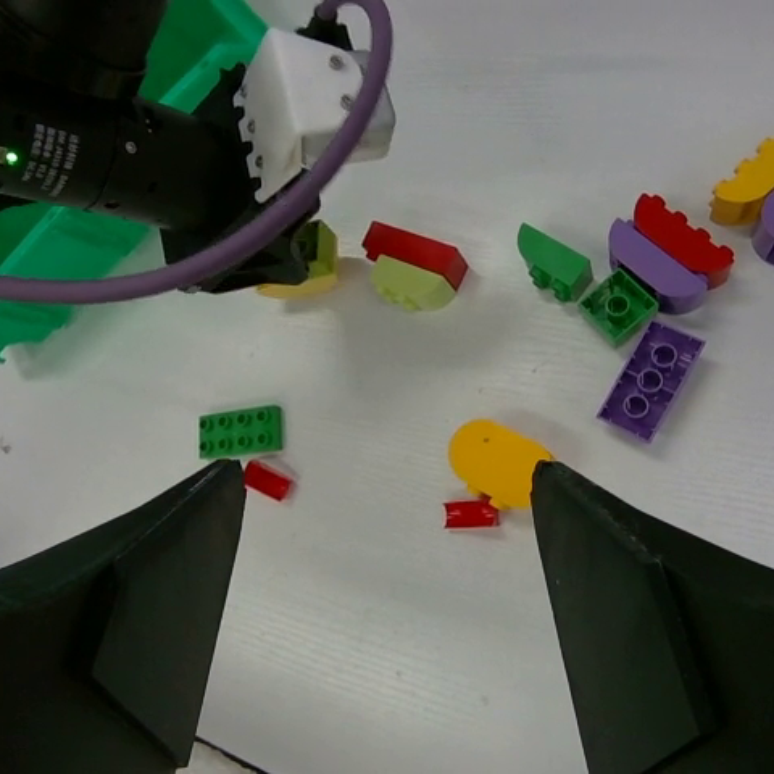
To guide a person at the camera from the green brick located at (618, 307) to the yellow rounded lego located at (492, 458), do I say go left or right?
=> Left.
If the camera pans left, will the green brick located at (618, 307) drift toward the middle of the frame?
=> No.
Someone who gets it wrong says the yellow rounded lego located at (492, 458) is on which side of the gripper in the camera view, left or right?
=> Left.
